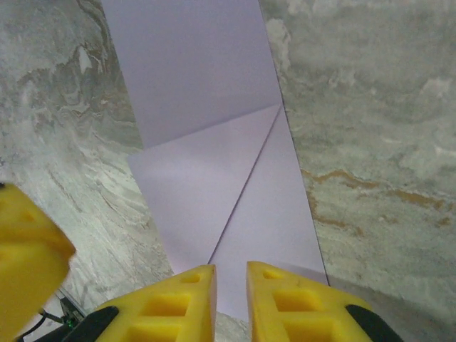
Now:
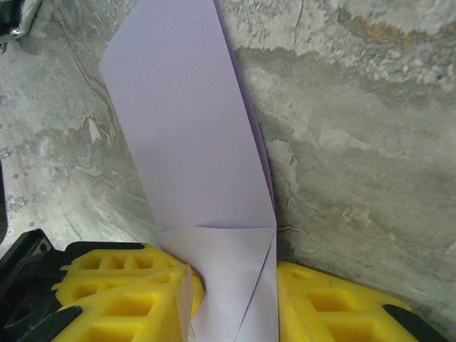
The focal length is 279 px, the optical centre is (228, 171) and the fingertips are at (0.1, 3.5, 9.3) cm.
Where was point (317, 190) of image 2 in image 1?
[307, 62]
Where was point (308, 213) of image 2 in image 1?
[297, 89]
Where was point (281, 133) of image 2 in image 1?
[277, 10]
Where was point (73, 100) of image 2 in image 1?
[63, 29]
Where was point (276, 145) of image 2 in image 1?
[271, 25]
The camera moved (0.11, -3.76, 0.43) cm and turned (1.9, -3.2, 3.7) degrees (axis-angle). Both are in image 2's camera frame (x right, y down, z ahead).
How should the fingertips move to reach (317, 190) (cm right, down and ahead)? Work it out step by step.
Same point in image 1: (307, 62)
Lens distortion: small
Corrected for the turn = (307, 62) rotated by (-1.9, 3.2, -3.7) degrees = (316, 65)
Shift in y = 65 - 190 = -125 px
Pixels from centre = 65 - 171 = -106 px
Depth = (focal length · move down - pixels from centre · move ahead) / shift = (279 · (-3.76) - (-106) · 0.43) / (-125) = (-1049.04 - (-45.58)) / (-125) = -1003.46 / (-125) = 8.0 cm
Right of the camera = (x - centre x) · depth / focal length = (317 - 228) · 8.0 / 279 = 2.6 cm
Down from the camera = (y - centre y) · depth / focal length = (190 - 171) · 8.0 / 279 = 0.5 cm
From the fingertips = (right, down, depth) - fingertips = (2.6, 0.5, 8.0) - (0.1, 3.5, 9.3) = (2.5, -3.0, -1.3) cm
Between the fingers? no
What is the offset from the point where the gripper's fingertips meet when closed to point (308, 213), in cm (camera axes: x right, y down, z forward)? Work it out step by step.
Same point in image 1: (297, 89)
Lens distortion: small
Corrected for the turn = (297, 89) rotated by (-1.9, 3.2, -3.7) degrees = (308, 93)
Shift in y = 93 - 213 = -120 px
Pixels from centre = 93 - 171 = -78 px
Depth = (focal length · move down - pixels from centre · move ahead) / shift = (279 · (-3.76) - (-78) · 0.43) / (-120) = (-1049.04 - (-33.54)) / (-120) = -1015.5 / (-120) = 8.5 cm
Right of the camera = (x - centre x) · depth / focal length = (308 - 228) · 8.5 / 279 = 2.4 cm
Down from the camera = (y - centre y) · depth / focal length = (213 - 171) · 8.5 / 279 = 1.3 cm
From the fingertips = (right, down, depth) - fingertips = (2.4, 1.3, 8.5) - (0.1, 3.5, 9.3) = (2.3, -2.2, -0.8) cm
Between the fingers? no
